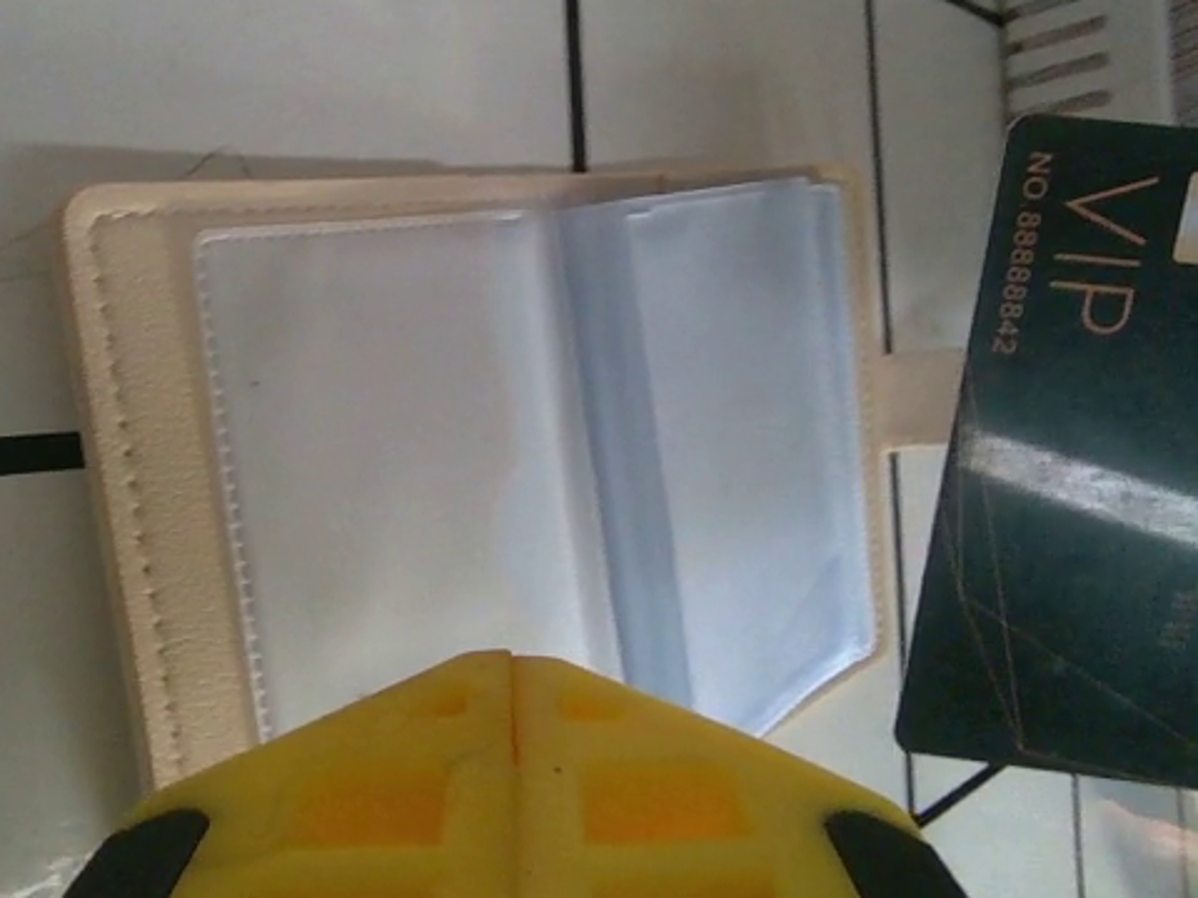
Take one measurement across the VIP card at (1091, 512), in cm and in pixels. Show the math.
Actual size ≈ 8.4 cm
Edge pixels: (1091, 120), (1091, 774)
Size in the image = 774 - 120 = 654 px
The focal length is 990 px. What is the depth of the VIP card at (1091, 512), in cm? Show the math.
Distance from the camera = focal length × actual size / size in the image = 990 × 8.4 / 654 = 12.7 cm
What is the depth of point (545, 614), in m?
0.141
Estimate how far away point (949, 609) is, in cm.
12.8
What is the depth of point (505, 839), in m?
0.061
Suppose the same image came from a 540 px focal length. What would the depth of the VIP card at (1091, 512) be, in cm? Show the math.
Distance from the camera = focal length × actual size / size in the image = 540 × 8.4 / 654 = 6.9 cm
